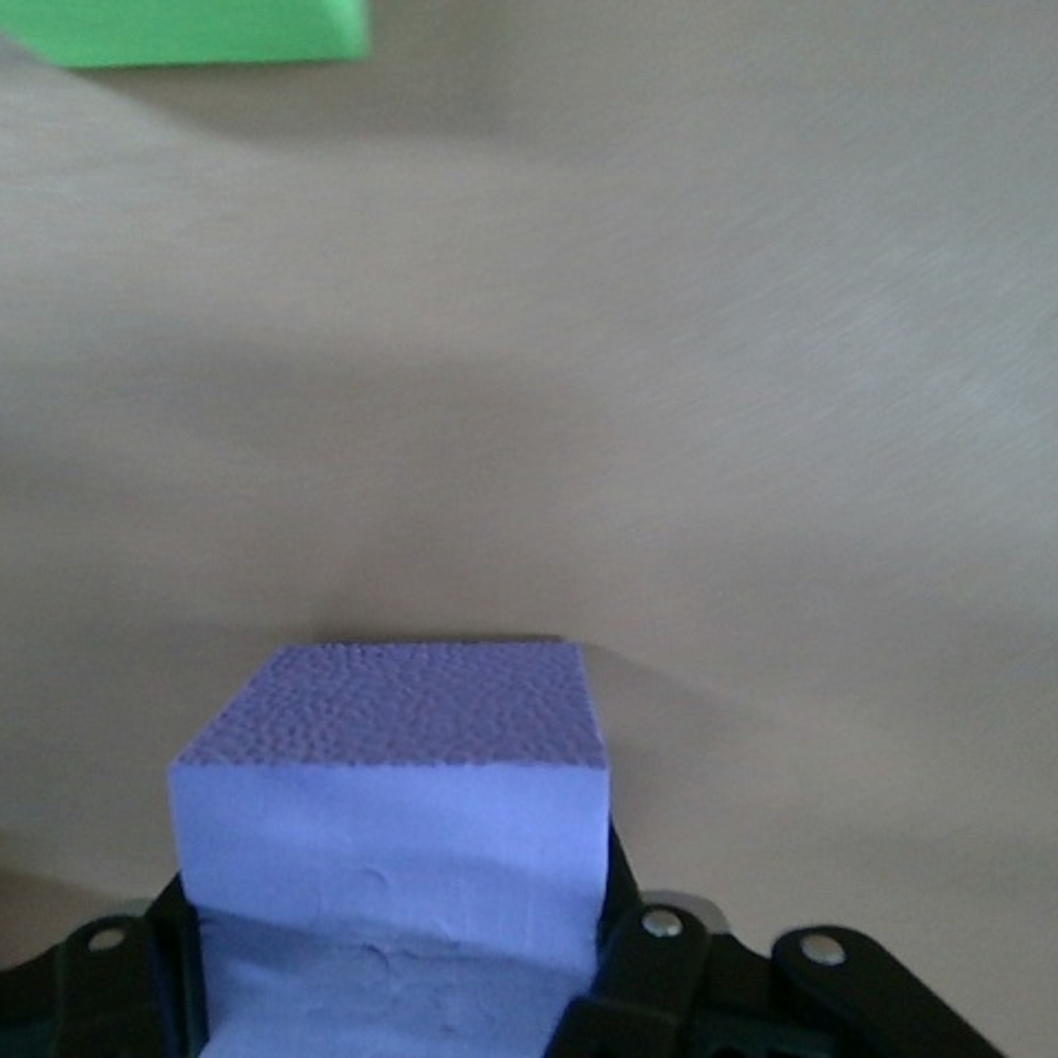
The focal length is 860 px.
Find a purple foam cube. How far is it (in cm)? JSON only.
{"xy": [404, 792], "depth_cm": 10.9}
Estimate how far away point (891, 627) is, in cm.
16.9
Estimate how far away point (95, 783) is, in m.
0.187
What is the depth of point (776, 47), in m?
0.152
